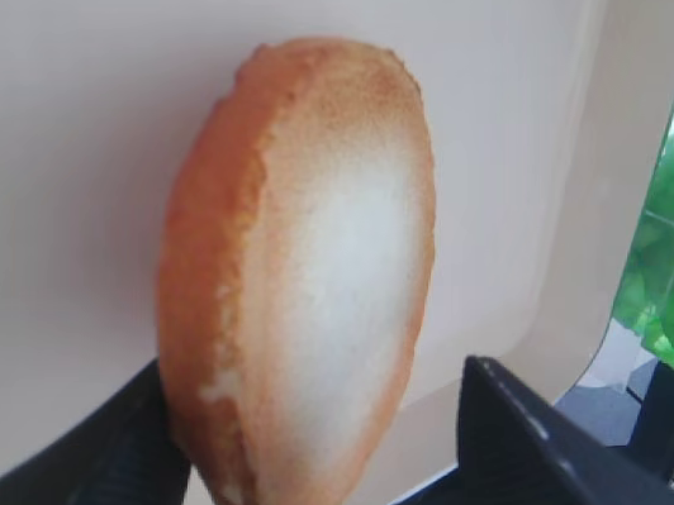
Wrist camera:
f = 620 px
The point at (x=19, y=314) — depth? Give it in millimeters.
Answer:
127 mm
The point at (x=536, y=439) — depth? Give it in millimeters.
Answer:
87 mm
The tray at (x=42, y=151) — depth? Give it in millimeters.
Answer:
115 mm
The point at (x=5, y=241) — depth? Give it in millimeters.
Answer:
119 mm
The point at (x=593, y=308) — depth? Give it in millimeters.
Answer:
231 mm
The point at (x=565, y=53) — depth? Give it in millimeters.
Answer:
183 mm
